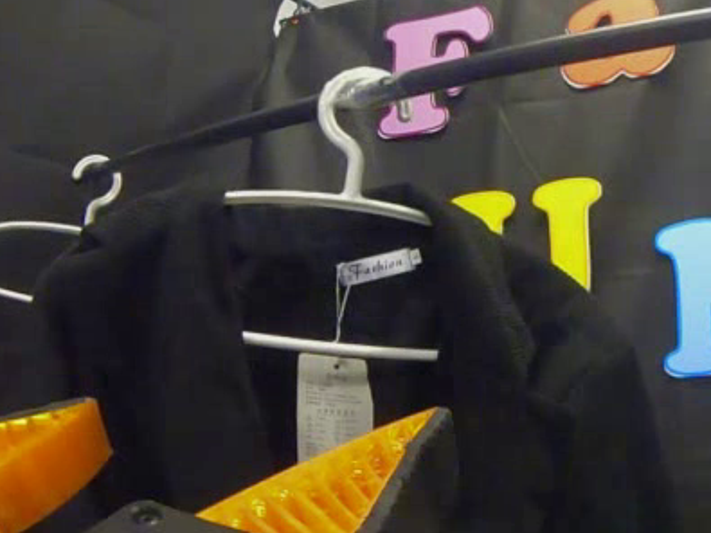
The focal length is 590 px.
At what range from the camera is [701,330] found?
773 mm

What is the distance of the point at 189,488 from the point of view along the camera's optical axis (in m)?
0.299

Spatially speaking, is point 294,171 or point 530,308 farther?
point 294,171

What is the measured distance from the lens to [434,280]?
0.363 meters

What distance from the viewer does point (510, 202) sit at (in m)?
0.984

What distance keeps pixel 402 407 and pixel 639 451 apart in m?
0.160

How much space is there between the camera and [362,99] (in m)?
0.355

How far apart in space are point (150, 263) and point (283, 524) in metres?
0.242

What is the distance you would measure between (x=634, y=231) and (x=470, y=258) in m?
0.637

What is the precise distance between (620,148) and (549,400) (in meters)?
0.725

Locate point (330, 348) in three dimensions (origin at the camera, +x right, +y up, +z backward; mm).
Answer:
(-18, -56, -356)

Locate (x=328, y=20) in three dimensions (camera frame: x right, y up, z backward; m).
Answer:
(-0.110, 0.687, -1.374)

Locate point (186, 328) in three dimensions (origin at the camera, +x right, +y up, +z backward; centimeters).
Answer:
(-9.7, -4.1, -31.7)

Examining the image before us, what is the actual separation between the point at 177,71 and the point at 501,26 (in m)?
0.731

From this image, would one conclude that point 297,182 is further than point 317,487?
Yes

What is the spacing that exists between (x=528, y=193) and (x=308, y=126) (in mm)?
563

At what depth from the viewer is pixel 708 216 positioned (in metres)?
0.777

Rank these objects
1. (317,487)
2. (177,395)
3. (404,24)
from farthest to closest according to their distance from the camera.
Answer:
(404,24) > (177,395) > (317,487)

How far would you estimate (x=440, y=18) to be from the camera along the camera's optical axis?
46.02 inches

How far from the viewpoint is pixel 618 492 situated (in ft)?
1.069

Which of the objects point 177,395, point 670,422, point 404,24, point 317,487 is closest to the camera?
point 317,487

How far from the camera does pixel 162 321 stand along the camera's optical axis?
31.5 centimetres

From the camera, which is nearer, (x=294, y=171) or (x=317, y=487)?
(x=317, y=487)
